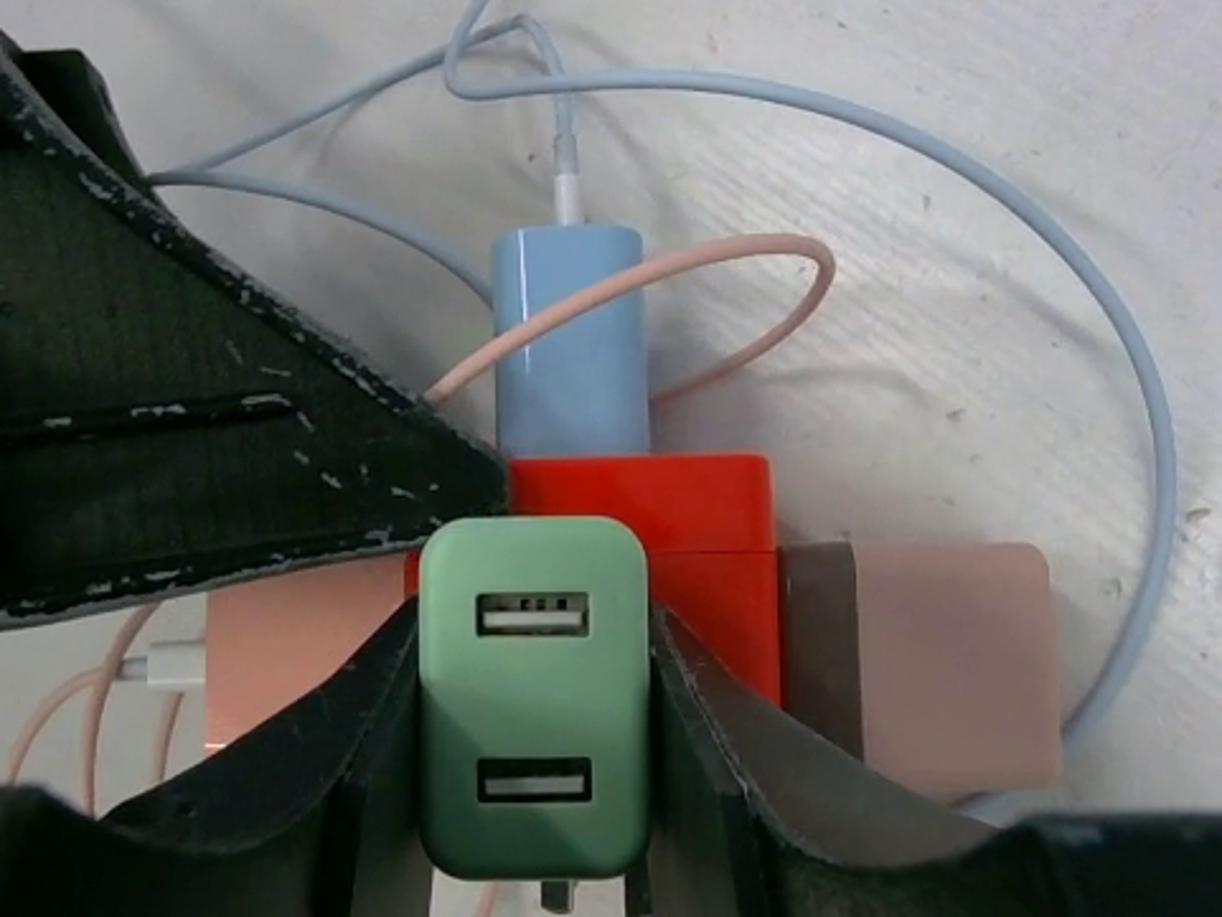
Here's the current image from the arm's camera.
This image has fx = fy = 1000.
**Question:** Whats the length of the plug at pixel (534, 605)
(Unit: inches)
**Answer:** Roughly 1.5 in

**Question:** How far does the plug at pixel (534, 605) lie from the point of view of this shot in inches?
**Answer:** Roughly 4.4 in

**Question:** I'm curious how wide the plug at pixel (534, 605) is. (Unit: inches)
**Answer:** Roughly 1.0 in

